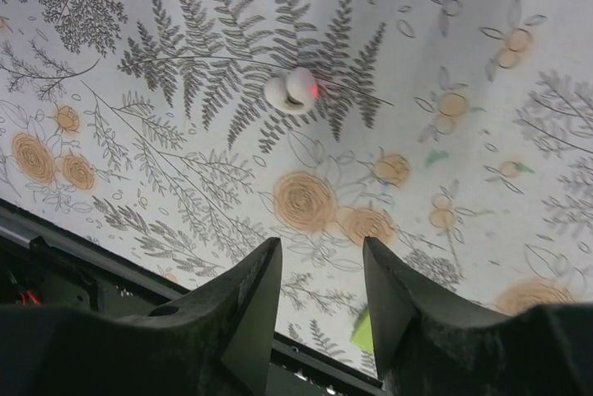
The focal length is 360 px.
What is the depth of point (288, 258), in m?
0.24
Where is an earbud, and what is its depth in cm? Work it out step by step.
Pixel: (290, 95)
Edge pixels: (270, 103), (316, 83)
Size in the image = √((316 − 270)² + (103 − 83)²) = 50 px
Actual size ≈ 2.8 cm
Depth = focal length × actual size ÷ size in the image = 360 × 2.8 ÷ 50 = 20.2 cm
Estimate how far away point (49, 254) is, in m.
0.31
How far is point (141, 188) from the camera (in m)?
0.25
